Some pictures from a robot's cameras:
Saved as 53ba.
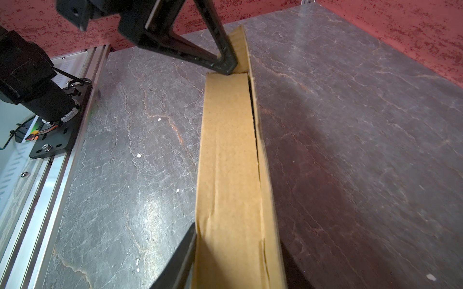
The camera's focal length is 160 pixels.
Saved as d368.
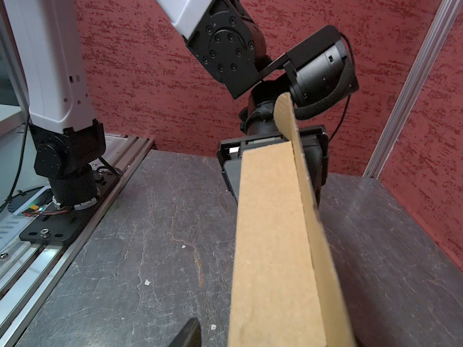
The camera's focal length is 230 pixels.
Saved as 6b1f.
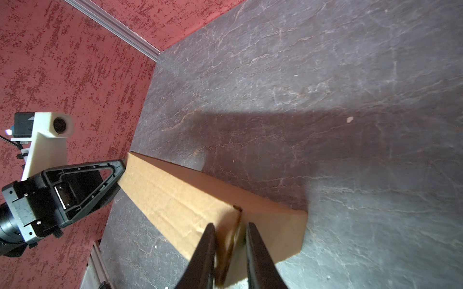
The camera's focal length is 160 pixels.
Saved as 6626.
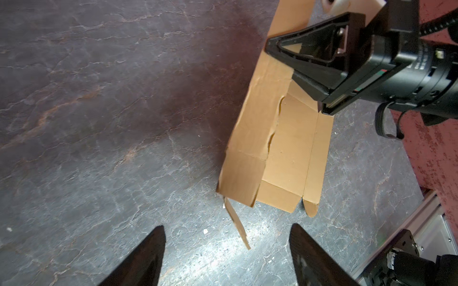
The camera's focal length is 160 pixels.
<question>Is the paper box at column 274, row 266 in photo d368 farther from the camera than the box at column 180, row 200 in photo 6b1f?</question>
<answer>No.</answer>
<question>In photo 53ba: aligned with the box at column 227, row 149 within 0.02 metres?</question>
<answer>No.</answer>
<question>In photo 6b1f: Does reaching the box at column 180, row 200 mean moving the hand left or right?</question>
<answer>Left.</answer>
